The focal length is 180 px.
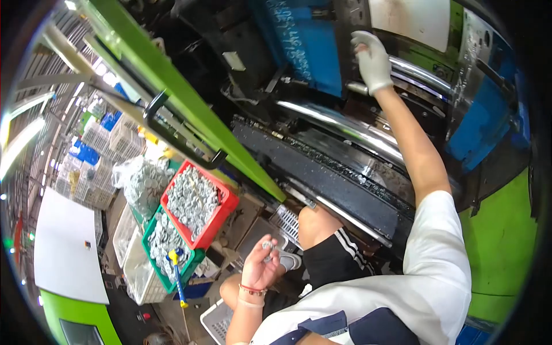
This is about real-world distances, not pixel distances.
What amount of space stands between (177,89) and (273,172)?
36.9cm

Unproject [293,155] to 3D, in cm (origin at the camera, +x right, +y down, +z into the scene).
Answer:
(7.2, -7.8, 61.7)

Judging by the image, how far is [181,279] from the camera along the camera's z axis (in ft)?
1.681

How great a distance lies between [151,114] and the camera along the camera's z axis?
0.201 meters

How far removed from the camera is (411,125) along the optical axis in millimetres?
223

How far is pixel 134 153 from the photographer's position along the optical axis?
198.0cm

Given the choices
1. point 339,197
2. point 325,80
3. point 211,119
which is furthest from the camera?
point 339,197

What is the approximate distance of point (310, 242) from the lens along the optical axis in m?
0.490

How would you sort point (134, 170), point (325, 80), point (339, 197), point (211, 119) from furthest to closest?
point (134, 170) > point (339, 197) > point (325, 80) > point (211, 119)

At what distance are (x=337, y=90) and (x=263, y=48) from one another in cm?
23.0

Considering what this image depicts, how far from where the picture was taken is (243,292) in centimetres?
33.5

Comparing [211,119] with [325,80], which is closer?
[211,119]

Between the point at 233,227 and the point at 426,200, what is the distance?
2.753ft

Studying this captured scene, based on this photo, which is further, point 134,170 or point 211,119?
point 134,170

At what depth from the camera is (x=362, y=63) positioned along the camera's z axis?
0.235 meters

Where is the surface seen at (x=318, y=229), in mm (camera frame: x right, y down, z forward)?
(131, 151, 482)

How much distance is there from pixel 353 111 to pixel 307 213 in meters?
0.518

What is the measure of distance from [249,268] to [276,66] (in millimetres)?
522

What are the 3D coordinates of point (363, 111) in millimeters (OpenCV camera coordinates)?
(415, -300, 696)

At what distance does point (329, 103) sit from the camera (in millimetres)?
729

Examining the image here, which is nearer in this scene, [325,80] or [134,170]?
[325,80]

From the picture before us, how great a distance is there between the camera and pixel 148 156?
0.974m

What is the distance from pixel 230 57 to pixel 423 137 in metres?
0.473
